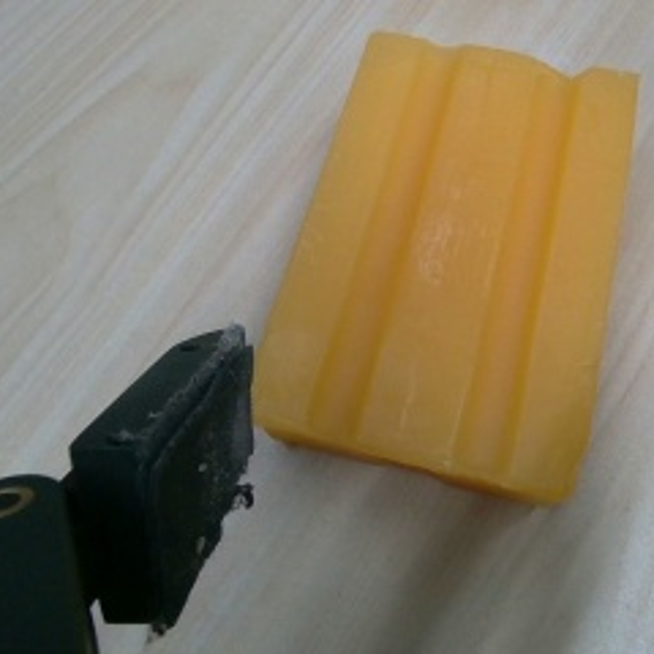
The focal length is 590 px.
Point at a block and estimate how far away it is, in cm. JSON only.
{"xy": [453, 257], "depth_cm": 13.0}
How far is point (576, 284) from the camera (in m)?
0.126
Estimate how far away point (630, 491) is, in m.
0.141
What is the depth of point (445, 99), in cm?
14.6
